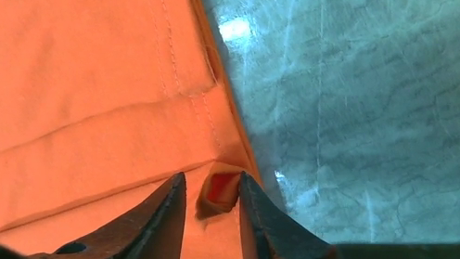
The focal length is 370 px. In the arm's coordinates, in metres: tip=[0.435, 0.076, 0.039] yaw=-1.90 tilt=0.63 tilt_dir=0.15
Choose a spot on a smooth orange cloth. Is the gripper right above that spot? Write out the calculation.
Smooth orange cloth: pixel (73, 82)
Going straight down, the gripper lands at: (220, 173)
Error right in the image ≈ -0.078 m
Error up in the image ≈ 0.036 m
Image right, in the arm's axes = (cos(yaw), sin(yaw)) = (cos(-1.90), sin(-1.90)) = (-0.323, -0.946)
Image up, in the arm's axes = (-sin(yaw), cos(yaw)) = (0.946, -0.323)
Move = error right · image right + error up · image up = -0.078 · (-0.323, -0.946) + 0.036 · (0.946, -0.323) = (0.059, 0.062) m
Target = tip + move = (0.435, 0.076) + (0.059, 0.062) = (0.494, 0.138) m
Length of the move = √(0.059² + 0.062²) = 0.086 m
Lined up (within 0.02 m)? 0.086 ≥ 0.02, so no
